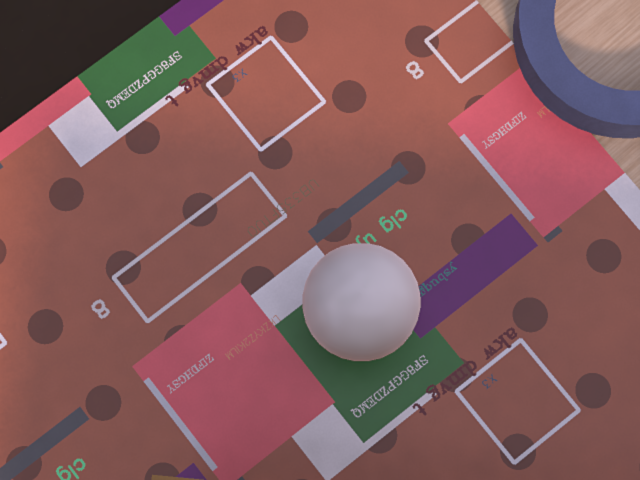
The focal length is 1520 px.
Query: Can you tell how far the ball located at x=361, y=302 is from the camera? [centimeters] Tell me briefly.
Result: Its depth is about 70.0 cm.
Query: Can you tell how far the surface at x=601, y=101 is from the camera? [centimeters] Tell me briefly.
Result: Its depth is about 75.4 cm.
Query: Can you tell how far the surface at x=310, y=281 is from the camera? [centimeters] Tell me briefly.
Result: Its depth is about 71.8 cm.
